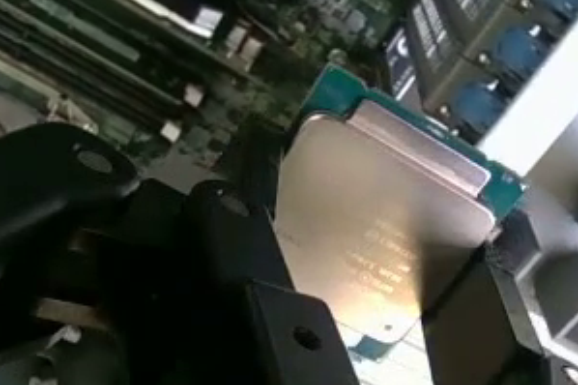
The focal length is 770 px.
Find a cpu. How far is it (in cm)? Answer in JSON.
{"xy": [375, 238], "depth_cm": 14.8}
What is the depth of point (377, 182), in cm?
14.2
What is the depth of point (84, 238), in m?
0.105
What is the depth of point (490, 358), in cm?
13.2
